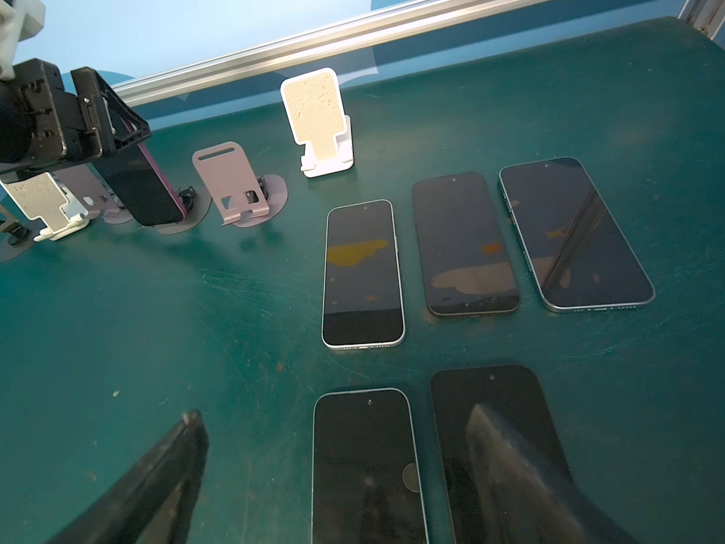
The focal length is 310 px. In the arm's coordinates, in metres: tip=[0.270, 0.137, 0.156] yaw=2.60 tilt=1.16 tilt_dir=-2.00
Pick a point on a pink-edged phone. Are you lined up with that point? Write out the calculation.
Pink-edged phone: at (143, 188)
Going straight down, the gripper lands at: (383, 471)
Error right in the picture ≈ -0.233 m
Error up in the picture ≈ 0.250 m
Picture right, in the arm's axes = (cos(yaw), sin(yaw)) = (cos(2.60), sin(2.60)) = (-0.857, 0.516)
Picture up, in the arm's axes = (-sin(yaw), cos(yaw)) = (-0.516, -0.857)
Move = error right · picture right + error up · picture up = -0.233 · (-0.857, 0.516) + 0.250 · (-0.516, -0.857) = (0.071, -0.334) m
New position = tip + move = (0.270, 0.137) + (0.071, -0.334) = (0.341, -0.197) m
Length of the move = √(0.071² + (-0.334)²) = 0.341 m
Lined up (within 0.02 m)? 0.341 ≥ 0.02, so no
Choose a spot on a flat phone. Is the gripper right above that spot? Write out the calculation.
Flat phone: at (364, 466)
Going straight down, the gripper lands at: (383, 471)
Error right in the picture ≈ -0.012 m
Error up in the picture ≈ 0.003 m
Picture right, in the arm's axes = (cos(yaw), sin(yaw)) = (cos(2.60), sin(2.60)) = (-0.857, 0.516)
Picture up, in the arm's axes = (-sin(yaw), cos(yaw)) = (-0.516, -0.857)
Move = error right · picture right + error up · picture up = -0.012 · (-0.857, 0.516) + 0.003 · (-0.516, -0.857) = (0.009, -0.009) m
New position = tip + move = (0.270, 0.137) + (0.009, -0.009) = (0.279, 0.128) m
Length of the move = √(0.009² + (-0.009)²) = 0.013 m
Lined up (within 0.02 m)? 0.013 < 0.02, so yes
